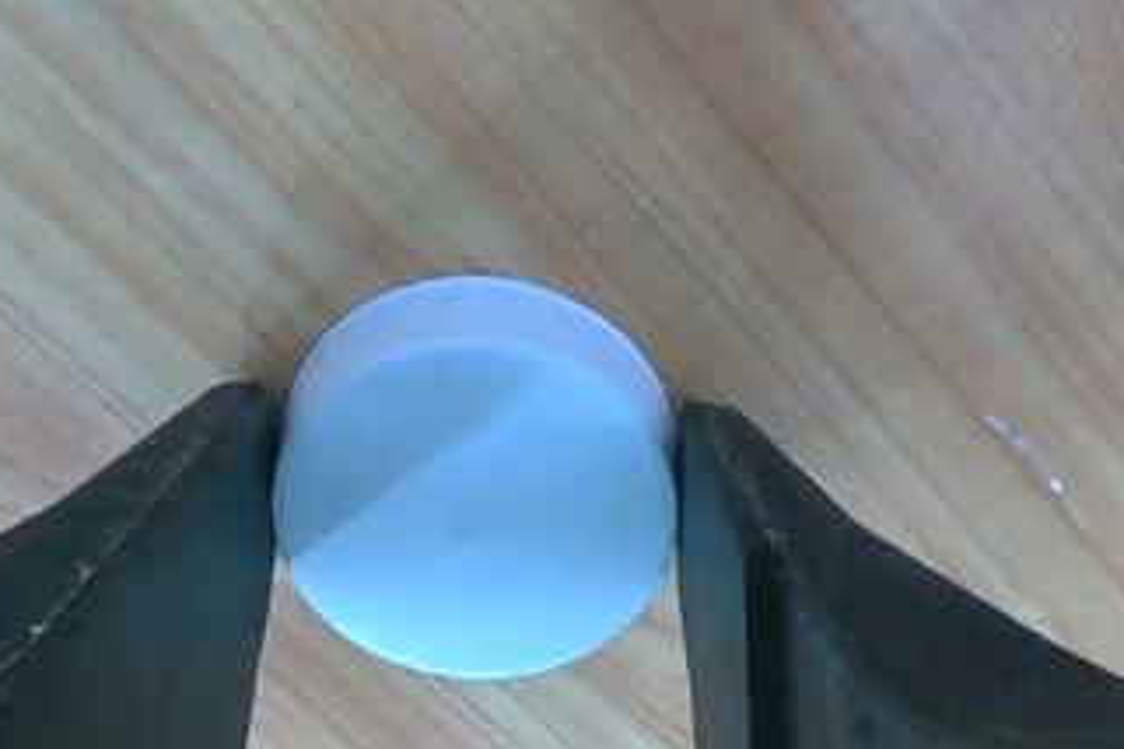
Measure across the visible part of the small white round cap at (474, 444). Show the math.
True size ≈ 3.9 cm
Edges: (474, 278), (474, 680)
Size in the image = 680 − 278 = 402 px
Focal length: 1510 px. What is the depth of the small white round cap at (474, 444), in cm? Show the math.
Depth = focal length × true size ÷ size in the image = 1510 × 3.9 ÷ 402 = 14.6 cm
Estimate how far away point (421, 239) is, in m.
0.143
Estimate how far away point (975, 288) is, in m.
0.143
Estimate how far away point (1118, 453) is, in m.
0.151
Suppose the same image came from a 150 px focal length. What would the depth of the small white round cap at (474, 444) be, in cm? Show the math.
Depth = focal length × true size ÷ size in the image = 150 × 3.9 ÷ 402 = 1.5 cm
